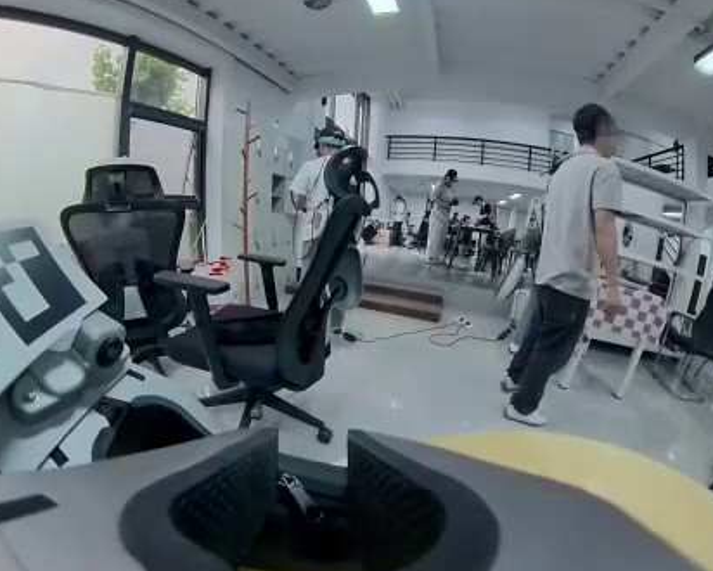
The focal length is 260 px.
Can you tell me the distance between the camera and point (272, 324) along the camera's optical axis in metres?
1.070

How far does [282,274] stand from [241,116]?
185.0cm

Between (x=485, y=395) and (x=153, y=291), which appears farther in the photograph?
(x=485, y=395)

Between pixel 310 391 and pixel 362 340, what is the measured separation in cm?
78.0

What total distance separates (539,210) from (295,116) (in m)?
3.275

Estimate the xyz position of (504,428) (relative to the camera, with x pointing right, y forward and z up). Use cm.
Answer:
(82.3, 122.5, -75.2)

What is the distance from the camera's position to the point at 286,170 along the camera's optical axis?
2738 millimetres

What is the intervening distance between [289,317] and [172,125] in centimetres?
256.2

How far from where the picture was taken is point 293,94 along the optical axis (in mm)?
3113

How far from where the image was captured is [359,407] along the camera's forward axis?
4.372 ft

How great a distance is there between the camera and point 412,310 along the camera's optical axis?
2699mm

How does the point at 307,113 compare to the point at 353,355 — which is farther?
the point at 307,113

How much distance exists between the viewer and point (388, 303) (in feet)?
9.084

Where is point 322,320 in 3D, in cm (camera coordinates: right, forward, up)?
(-13.0, 99.0, -13.7)

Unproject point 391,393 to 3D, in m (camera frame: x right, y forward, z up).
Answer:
(0.222, 1.478, -0.640)

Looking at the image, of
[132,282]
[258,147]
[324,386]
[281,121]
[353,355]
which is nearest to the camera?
[132,282]

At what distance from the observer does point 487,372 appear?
5.773 ft

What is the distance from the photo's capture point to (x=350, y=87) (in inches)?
114.46

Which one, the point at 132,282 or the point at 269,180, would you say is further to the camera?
the point at 269,180

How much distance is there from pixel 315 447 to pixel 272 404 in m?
0.282

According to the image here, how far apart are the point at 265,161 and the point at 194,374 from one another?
2101mm

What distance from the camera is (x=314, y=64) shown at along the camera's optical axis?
2.712m

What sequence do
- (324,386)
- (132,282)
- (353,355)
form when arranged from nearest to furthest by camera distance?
1. (132,282)
2. (324,386)
3. (353,355)
